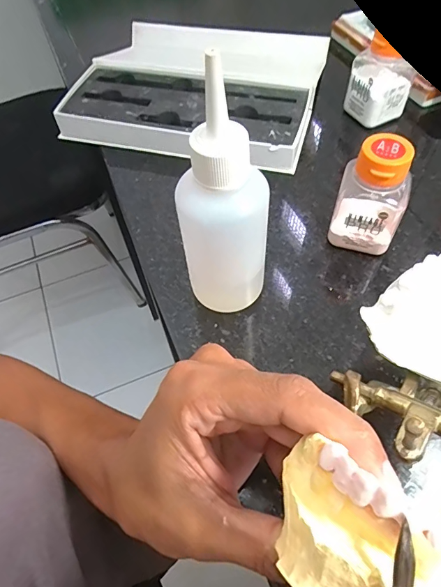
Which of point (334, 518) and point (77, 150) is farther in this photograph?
point (77, 150)

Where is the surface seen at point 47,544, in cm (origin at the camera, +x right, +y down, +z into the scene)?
(-7.8, 11.3, 18.2)

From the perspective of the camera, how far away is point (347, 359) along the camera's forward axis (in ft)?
0.79

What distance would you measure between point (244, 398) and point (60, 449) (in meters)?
0.13

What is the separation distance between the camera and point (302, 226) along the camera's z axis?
29.9 cm

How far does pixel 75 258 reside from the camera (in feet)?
4.07

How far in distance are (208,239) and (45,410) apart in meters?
0.15

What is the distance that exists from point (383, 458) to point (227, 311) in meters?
0.15

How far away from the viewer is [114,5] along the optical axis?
775mm

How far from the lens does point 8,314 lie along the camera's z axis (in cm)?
123.0

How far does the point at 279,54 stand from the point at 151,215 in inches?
9.48

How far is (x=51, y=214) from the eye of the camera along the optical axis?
0.84 m

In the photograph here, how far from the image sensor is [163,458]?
15.6 cm

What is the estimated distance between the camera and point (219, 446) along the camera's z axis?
0.19 metres

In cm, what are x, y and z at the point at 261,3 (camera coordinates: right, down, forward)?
(11.1, -79.0, 109.6)

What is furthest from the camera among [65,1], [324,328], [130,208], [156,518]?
[65,1]

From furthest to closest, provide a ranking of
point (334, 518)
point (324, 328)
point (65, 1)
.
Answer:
point (65, 1) → point (324, 328) → point (334, 518)

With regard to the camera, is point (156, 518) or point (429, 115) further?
point (429, 115)

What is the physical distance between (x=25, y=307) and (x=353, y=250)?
3.891 ft

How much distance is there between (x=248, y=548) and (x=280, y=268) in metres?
0.18

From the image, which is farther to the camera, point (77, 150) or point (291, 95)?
point (77, 150)

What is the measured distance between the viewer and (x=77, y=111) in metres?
0.35

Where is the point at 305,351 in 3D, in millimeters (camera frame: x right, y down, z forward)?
(51, 35, 244)
